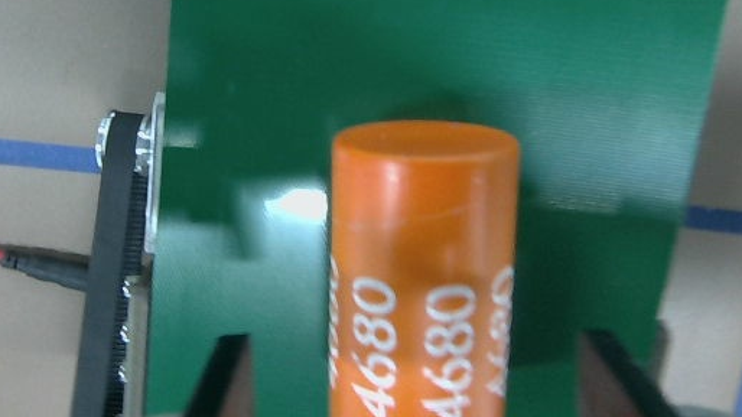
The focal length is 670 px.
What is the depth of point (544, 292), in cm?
19.5
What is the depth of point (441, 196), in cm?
14.5
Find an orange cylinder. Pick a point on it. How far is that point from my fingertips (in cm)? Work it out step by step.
Where the fingertips would meet: pixel (411, 359), depth ≈ 16.0 cm
Orange cylinder: pixel (423, 189), depth ≈ 14.5 cm
Ahead = object depth - fingertip depth = 14.5 - 16.0 = -1.5 cm
Right of the fingertips ≈ 0.2 cm
Down from the fingertips ≈ -4.2 cm
Total distance = sqrt(ahead^2 + right^2 + down^2) = sqrt((-1.5)^2 + 0.2^2 + (-4.2)^2) = 4.5 cm
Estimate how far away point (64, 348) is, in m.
0.27
